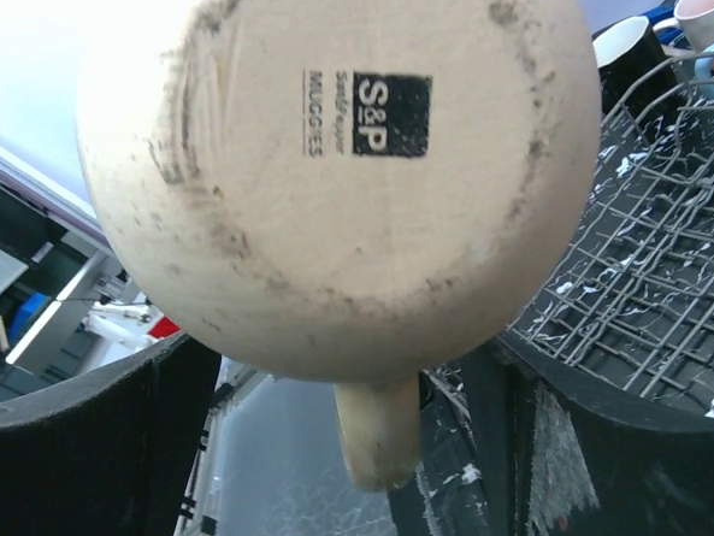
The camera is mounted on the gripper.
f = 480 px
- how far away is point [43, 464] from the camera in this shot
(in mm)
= 63
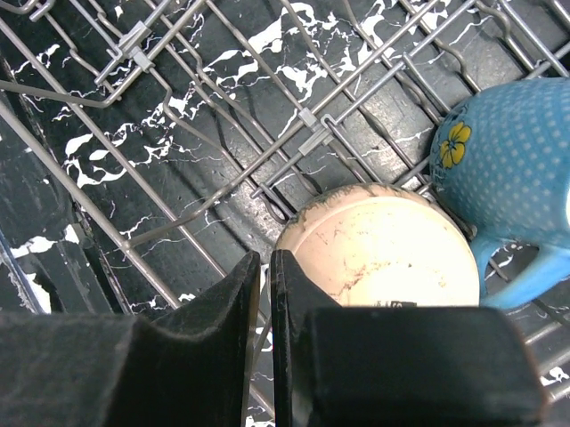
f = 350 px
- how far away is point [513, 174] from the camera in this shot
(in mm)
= 132
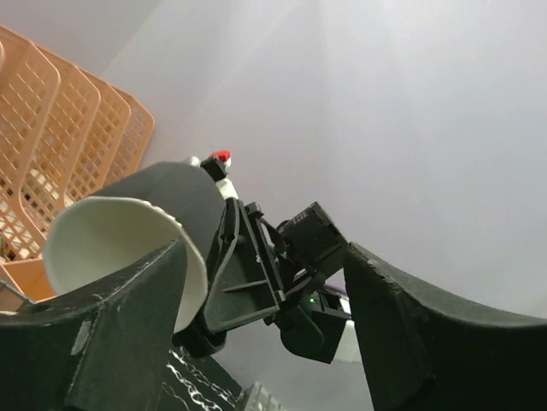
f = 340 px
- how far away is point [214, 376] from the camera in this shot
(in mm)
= 656
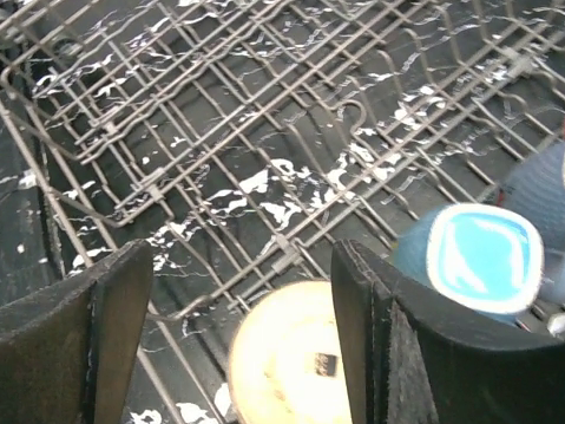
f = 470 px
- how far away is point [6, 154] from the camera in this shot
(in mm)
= 447
